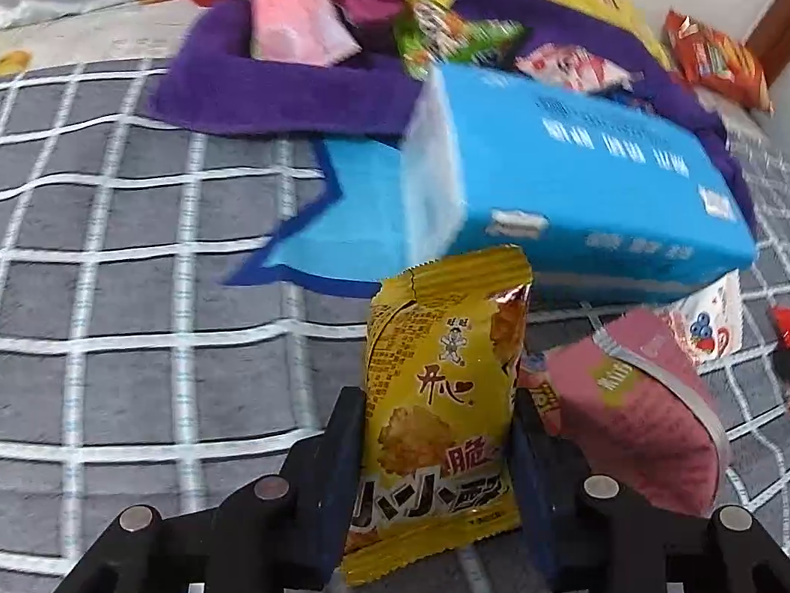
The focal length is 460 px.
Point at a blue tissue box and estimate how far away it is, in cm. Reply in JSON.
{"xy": [614, 201], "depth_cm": 15.5}
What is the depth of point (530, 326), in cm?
18.3
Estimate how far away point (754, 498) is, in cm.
15.5
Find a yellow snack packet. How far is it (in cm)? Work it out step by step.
Position in the image: (448, 323)
Edges: (365, 411), (510, 419)
Size in the image = sqrt((510 - 365)**2 + (419 - 411)**2) = 145 px
Actual size ~ 3.3 cm
Depth = focal length * actual size / size in the image = 460 * 3.3 / 145 = 10.5 cm
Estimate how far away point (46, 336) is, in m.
0.12
